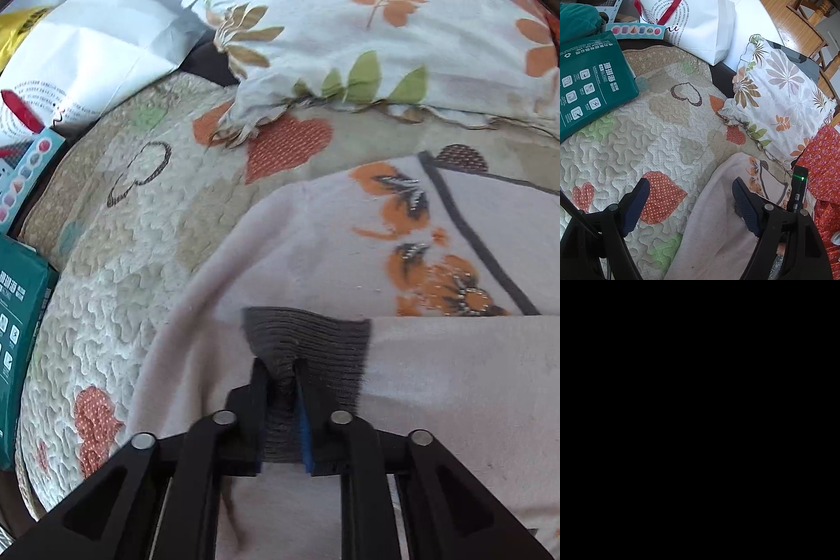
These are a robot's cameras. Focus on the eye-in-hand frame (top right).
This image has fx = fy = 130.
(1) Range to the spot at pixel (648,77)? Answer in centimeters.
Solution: Approx. 33.8 centimeters.
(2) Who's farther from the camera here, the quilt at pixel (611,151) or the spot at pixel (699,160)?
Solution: The spot at pixel (699,160).
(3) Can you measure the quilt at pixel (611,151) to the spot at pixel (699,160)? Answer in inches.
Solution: Approx. 7.2 inches.
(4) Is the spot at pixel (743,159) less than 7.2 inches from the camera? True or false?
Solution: False.
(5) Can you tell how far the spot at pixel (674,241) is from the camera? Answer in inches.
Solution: Approx. 6.5 inches.
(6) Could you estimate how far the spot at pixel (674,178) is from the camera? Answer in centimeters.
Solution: Approx. 23.8 centimeters.
